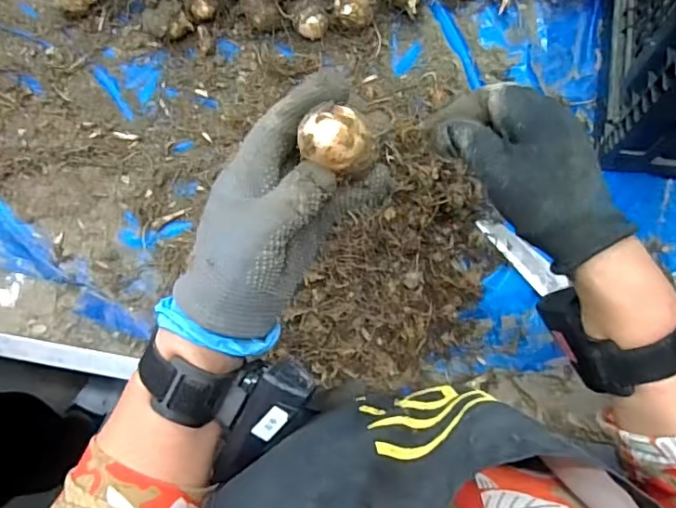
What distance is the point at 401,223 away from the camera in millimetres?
497

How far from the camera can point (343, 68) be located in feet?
1.779

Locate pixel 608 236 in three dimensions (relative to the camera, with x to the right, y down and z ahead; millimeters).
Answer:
(149, -10, 294)

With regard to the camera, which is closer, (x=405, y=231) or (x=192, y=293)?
(x=192, y=293)

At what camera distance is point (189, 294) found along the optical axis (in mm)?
295

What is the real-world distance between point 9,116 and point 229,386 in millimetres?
419

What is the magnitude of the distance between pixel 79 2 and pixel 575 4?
53.3cm

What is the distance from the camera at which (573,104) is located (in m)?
0.546

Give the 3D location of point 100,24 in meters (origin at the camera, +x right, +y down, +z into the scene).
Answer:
(-0.257, -0.248, 0.558)

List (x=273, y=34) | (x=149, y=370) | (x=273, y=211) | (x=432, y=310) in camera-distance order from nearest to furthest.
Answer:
(x=273, y=211) → (x=149, y=370) → (x=432, y=310) → (x=273, y=34)

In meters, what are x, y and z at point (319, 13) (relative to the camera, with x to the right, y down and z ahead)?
(-0.019, -0.246, 0.526)

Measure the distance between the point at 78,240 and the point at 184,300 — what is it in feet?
0.939

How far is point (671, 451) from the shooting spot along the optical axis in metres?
0.303

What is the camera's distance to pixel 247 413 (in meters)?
0.326

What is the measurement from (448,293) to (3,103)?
0.494 m

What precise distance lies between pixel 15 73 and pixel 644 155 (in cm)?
64.0

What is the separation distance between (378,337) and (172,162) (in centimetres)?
26.8

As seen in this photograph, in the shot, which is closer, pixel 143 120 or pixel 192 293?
pixel 192 293

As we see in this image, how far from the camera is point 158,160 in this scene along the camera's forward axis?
532 mm

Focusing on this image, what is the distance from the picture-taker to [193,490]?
1.070 ft

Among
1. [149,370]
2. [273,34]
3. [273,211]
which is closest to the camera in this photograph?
[273,211]

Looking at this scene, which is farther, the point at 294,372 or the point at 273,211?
the point at 294,372

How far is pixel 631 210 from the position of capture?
53.1 cm
